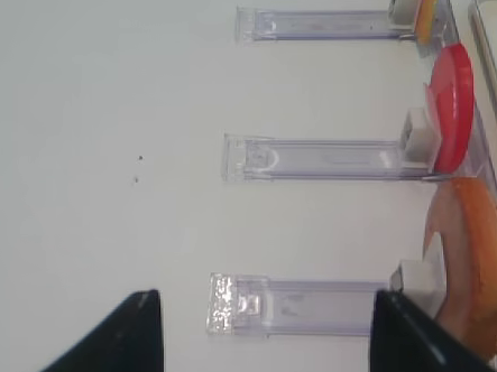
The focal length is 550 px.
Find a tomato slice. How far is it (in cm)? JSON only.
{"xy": [452, 109], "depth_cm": 33.5}
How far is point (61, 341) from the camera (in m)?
0.327
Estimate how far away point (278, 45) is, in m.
0.474
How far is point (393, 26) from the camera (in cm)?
47.8
